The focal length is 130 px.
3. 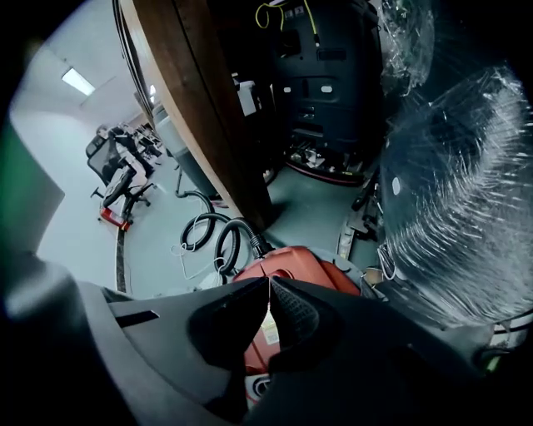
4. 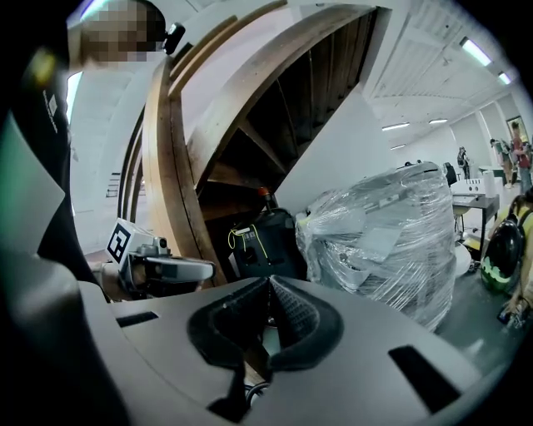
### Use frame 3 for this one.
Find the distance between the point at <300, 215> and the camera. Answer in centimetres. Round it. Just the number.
72

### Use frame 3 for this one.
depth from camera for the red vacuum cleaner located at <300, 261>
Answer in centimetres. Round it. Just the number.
17

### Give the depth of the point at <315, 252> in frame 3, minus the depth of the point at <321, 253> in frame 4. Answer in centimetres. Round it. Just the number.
-20

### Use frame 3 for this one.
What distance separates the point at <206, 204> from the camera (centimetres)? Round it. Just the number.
88

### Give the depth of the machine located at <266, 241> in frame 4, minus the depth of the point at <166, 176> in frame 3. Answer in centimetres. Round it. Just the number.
-56

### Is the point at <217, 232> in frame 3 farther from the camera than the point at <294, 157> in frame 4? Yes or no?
No.

